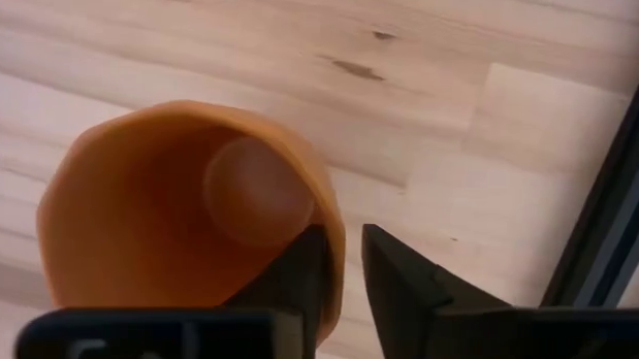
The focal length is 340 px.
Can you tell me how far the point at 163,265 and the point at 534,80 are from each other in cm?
19.5

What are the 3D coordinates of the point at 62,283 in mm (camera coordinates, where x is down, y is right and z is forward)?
(31, -76, 97)

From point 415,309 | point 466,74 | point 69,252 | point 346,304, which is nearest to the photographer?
point 415,309

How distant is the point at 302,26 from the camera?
172 mm

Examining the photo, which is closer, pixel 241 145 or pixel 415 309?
pixel 415 309

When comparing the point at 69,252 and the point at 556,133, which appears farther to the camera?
the point at 556,133

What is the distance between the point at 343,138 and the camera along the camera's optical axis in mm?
181

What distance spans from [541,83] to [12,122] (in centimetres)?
29.2

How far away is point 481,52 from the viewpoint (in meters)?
0.169

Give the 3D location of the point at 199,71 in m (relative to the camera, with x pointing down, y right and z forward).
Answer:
(-0.058, -0.064, 0.180)

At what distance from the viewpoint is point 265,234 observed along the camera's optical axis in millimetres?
182

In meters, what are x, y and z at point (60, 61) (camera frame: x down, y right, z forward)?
(-0.066, -0.144, 0.183)

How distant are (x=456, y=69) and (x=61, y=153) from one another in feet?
0.742

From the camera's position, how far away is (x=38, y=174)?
0.646ft

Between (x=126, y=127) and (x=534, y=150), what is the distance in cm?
18.6

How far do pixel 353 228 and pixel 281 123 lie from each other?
71 millimetres

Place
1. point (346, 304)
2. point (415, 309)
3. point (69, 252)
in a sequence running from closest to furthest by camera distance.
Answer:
point (415, 309)
point (69, 252)
point (346, 304)

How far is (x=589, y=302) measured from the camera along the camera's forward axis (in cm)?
17.3

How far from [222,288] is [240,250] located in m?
0.033

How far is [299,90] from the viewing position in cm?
17.8

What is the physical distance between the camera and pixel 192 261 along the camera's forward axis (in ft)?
0.493

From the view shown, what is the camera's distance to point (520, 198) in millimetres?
181

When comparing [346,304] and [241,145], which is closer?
[241,145]
